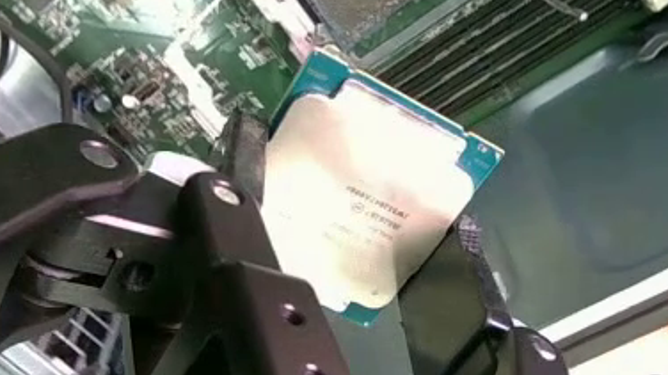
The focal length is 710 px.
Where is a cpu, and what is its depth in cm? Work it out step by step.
Location: (373, 198)
Edge pixels: (265, 144), (437, 241)
Apparent span = √((437 − 265)² + (241 − 144)²) = 197 px
True span ≈ 4.3 cm
Depth = focal length × true span ÷ apparent span = 710 × 4.3 ÷ 197 = 15.5 cm
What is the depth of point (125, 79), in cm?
32.0
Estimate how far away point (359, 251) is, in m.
0.152
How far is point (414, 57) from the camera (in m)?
0.309
